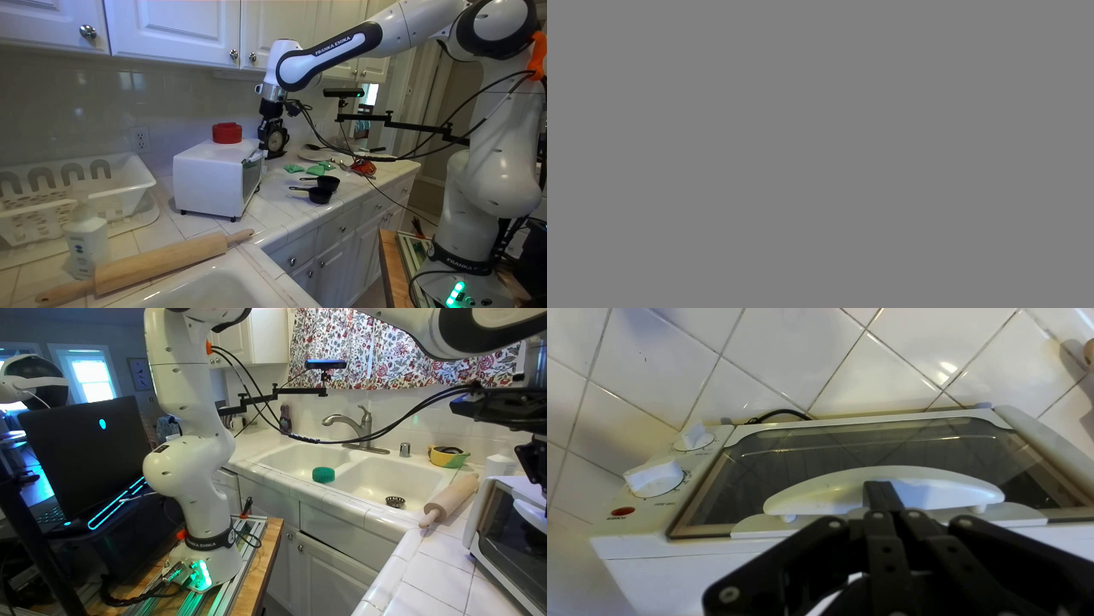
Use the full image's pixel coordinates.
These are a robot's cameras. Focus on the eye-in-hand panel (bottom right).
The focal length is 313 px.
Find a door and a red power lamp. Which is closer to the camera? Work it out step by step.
Door: at (820, 457), depth ≈ 29.4 cm
Red power lamp: at (623, 511), depth ≈ 22.8 cm
Depths: 22.8 < 29.4
Answer: red power lamp
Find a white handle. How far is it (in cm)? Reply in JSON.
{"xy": [812, 496], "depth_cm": 19.1}
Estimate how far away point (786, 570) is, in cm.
9.5
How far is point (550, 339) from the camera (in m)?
0.338
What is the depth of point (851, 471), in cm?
19.1
